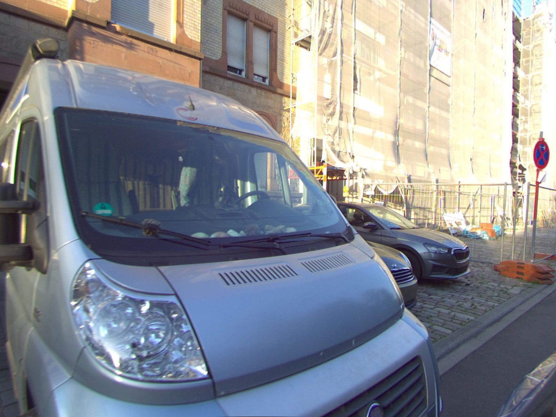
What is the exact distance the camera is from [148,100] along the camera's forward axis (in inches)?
82.8

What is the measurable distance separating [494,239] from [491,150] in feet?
29.1

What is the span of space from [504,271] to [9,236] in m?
8.84

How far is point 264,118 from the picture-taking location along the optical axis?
9.74 feet

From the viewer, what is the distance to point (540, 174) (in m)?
24.9

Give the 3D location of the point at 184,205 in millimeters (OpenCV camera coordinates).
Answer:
(-489, -14, 1765)

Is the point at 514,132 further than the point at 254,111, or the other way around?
the point at 514,132

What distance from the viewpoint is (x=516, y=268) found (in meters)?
7.63

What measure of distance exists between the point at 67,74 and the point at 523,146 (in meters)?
37.0

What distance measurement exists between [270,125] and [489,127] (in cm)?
2175

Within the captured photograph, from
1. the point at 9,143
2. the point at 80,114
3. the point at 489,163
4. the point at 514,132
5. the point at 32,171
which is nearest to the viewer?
the point at 80,114

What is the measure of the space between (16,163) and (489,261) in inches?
392

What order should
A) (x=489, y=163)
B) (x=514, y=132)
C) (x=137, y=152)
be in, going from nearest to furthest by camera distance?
(x=137, y=152)
(x=489, y=163)
(x=514, y=132)

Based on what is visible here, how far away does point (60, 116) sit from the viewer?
170cm

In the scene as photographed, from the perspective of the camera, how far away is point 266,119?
3.00 m

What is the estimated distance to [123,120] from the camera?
1.89 meters

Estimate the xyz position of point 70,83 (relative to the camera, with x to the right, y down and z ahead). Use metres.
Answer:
(-1.20, -0.69, 1.91)

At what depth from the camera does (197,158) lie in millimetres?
3026

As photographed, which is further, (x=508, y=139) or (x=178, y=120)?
(x=508, y=139)

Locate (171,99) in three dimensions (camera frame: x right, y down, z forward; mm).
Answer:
(-730, -713, 2312)

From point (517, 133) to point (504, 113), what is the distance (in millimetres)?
5559

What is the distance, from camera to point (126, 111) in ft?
6.41

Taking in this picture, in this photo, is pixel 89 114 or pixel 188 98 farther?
pixel 188 98
